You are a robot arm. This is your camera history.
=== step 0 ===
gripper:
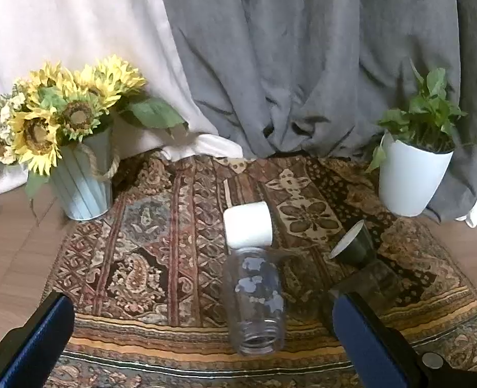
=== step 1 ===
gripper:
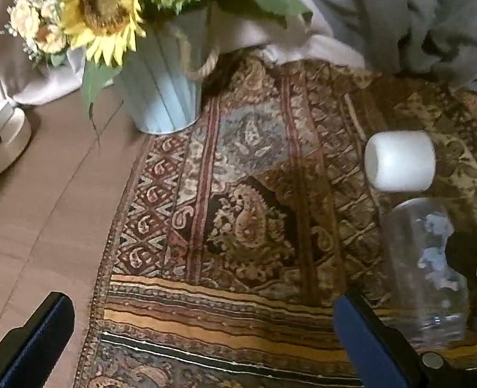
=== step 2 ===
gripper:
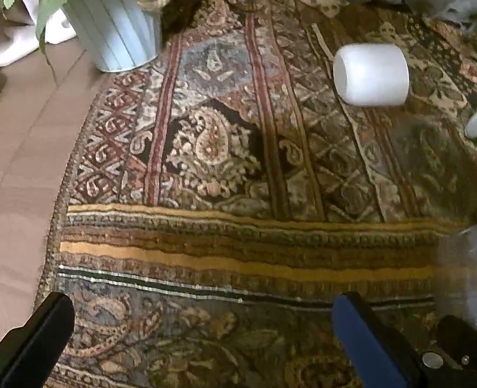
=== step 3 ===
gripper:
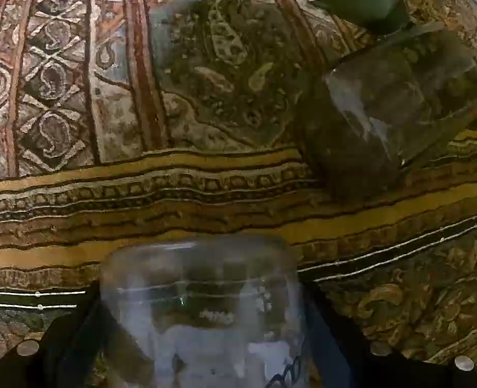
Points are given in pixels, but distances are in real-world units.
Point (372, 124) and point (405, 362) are 78 mm apart.
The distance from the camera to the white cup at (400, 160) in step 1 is 293 mm.
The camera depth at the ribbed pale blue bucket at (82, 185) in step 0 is 476 mm.
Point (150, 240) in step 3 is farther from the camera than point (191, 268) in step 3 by 63 mm.
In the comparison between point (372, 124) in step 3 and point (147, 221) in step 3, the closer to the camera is point (372, 124) in step 3.
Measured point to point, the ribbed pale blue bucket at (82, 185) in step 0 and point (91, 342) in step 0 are 263 mm apart.
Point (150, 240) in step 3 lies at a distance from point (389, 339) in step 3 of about 137 mm.
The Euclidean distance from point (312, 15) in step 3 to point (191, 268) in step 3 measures 193 mm.
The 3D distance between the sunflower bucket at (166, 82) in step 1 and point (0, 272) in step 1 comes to 291 mm.
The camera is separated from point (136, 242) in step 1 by 294 mm.
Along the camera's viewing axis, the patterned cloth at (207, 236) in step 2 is 230 mm out.
